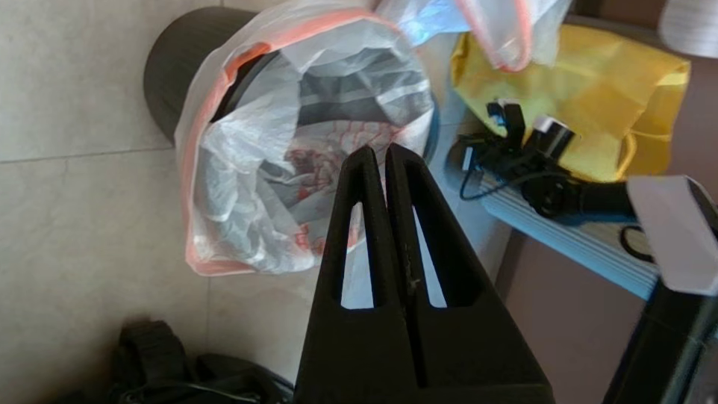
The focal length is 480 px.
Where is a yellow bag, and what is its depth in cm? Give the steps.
Pixel: (611, 89)
Edges: (450, 70), (673, 123)
Apparent size = √((673 - 450)² + (123 - 70)²) = 229 px
Physical size ≈ 36.3 cm
Depth = focal length × physical size / apparent size = 480 × 36.3 / 229 = 76.1 cm
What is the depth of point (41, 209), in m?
0.59
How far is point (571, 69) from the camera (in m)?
0.74
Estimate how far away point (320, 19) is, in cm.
38.7
